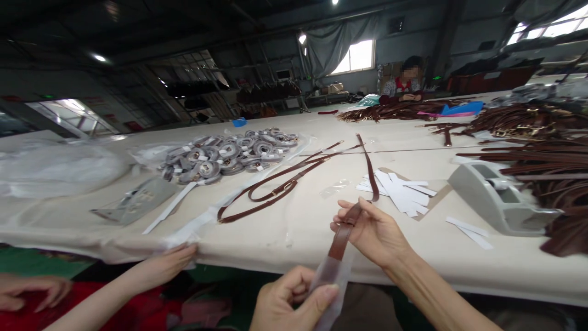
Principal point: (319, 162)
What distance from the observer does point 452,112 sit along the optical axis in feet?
3.311

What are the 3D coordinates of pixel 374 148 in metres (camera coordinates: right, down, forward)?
(0.278, -0.097, 0.747)

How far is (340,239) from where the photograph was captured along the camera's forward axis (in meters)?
0.204

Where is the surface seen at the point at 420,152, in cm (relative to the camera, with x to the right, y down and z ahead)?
(44.4, -6.1, 65.0)

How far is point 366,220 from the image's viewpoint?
26.8 centimetres

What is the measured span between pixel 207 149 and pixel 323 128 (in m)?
0.788

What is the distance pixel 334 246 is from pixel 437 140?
2.696ft

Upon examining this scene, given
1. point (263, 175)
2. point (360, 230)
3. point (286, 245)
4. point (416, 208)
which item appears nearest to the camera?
point (360, 230)

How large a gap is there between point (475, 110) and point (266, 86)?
4.066m

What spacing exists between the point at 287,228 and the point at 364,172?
1.211 feet

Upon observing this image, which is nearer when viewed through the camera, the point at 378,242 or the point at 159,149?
the point at 378,242

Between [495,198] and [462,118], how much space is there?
87.3 centimetres

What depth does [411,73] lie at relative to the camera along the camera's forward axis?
1421mm

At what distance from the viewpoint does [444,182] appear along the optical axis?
0.467m

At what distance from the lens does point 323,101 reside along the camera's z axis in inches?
223.34

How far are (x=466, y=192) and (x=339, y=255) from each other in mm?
421

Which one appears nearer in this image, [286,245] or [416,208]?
[286,245]

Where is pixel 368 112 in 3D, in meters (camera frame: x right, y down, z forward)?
(0.407, -0.561, 1.238)

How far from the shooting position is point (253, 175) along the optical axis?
67.3 cm

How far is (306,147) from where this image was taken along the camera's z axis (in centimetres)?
87.3

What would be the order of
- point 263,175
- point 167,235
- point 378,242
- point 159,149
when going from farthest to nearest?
point 159,149 → point 263,175 → point 167,235 → point 378,242

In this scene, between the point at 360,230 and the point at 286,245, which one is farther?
the point at 286,245

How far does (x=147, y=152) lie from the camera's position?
804 mm
